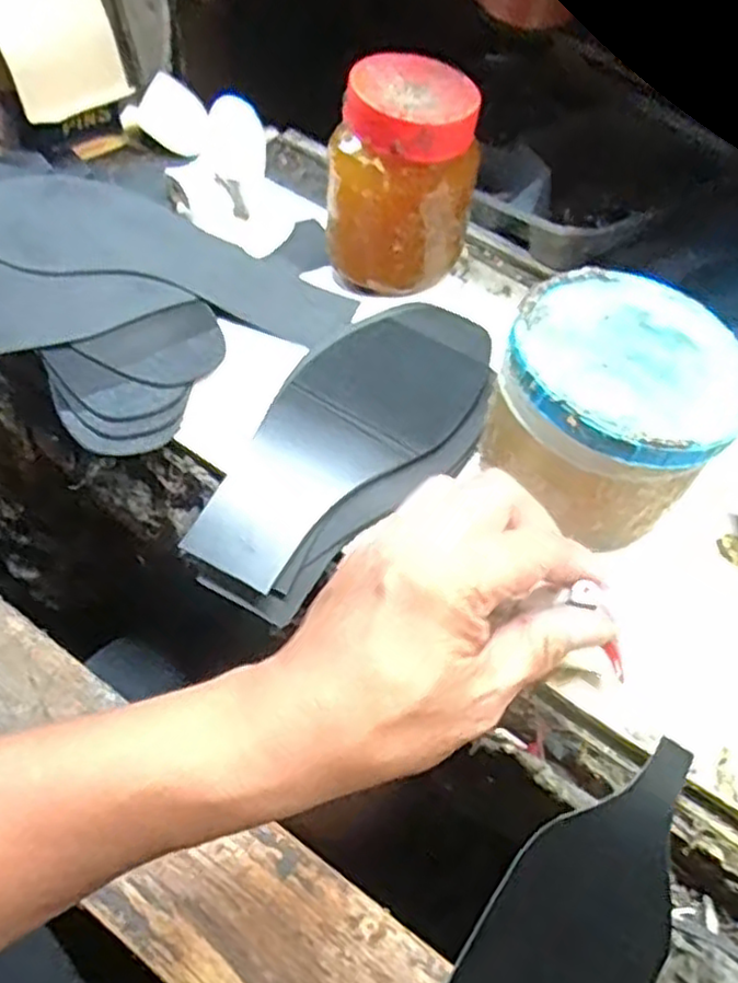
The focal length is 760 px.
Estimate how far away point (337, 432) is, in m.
0.383
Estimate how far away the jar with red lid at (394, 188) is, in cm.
42.8
